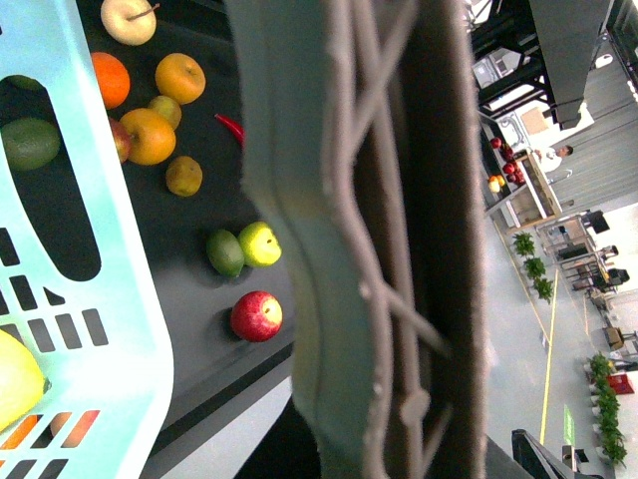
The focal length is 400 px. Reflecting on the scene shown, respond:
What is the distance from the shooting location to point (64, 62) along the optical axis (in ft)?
0.590

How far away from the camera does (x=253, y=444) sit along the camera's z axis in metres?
0.063

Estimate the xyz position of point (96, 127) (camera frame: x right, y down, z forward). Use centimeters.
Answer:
(-11.0, -5.7, 19.5)

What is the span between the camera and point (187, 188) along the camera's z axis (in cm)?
62.3

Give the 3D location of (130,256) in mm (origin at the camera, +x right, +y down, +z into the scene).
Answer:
(-97, 7, 203)

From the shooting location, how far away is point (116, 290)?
0.212m

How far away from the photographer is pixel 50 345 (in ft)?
0.772

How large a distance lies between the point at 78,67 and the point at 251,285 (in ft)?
1.711

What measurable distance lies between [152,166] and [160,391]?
0.466m

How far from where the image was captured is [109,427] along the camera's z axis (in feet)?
0.672

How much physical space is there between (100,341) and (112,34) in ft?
1.856

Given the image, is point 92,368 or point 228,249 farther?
point 228,249

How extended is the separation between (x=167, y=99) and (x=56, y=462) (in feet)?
1.883

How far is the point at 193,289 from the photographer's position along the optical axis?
59.2 centimetres

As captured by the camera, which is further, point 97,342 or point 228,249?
point 228,249

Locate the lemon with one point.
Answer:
(13,380)

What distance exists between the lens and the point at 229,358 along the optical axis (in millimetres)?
599

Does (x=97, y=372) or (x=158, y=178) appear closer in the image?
(x=97, y=372)
